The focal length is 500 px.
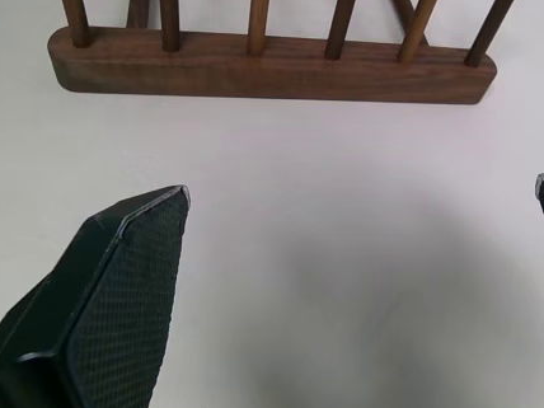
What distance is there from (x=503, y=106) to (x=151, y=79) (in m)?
0.169

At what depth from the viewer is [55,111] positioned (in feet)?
0.686

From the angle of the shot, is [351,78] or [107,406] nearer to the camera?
[107,406]

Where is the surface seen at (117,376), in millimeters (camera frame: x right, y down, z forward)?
(-21, 24, 72)

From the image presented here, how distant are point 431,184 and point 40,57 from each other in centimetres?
17.9

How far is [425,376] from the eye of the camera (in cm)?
15.4

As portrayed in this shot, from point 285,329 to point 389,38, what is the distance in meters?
0.174

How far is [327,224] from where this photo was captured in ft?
0.605

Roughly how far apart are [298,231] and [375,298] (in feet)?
0.117

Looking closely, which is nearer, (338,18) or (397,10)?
(338,18)

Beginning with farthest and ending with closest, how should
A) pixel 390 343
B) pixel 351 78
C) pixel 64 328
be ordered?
1. pixel 351 78
2. pixel 390 343
3. pixel 64 328

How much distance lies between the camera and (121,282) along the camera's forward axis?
7.3 cm

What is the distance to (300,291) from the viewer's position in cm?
16.7

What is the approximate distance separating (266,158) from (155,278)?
0.398 ft

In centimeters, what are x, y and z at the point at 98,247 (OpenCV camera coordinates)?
(-2.4, 0.6, 7.2)

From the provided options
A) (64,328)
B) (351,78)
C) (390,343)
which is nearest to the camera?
(64,328)

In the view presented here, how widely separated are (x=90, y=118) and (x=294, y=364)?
0.419ft

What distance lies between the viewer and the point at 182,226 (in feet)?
0.338

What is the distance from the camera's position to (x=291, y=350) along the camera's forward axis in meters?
0.156

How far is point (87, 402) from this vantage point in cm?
6.5

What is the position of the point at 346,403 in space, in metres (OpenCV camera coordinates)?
(0.022, 0.058, 0.149)

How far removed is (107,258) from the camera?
0.233 feet

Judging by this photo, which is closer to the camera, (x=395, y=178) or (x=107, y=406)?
(x=107, y=406)
